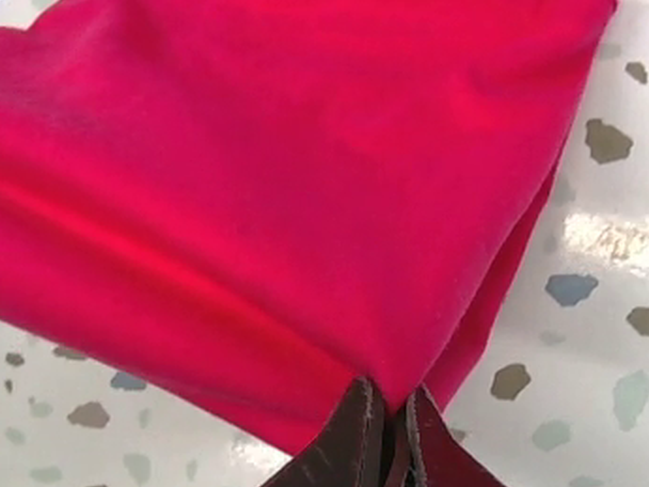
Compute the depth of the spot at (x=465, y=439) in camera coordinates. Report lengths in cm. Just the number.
27.6
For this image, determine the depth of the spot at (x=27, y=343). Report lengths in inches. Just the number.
13.7
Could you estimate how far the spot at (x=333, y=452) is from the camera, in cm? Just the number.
10.1
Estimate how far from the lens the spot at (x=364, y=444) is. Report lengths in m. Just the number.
0.105
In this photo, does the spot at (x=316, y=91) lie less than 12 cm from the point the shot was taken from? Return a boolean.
False
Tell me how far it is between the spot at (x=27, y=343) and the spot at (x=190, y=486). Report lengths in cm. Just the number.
10.3
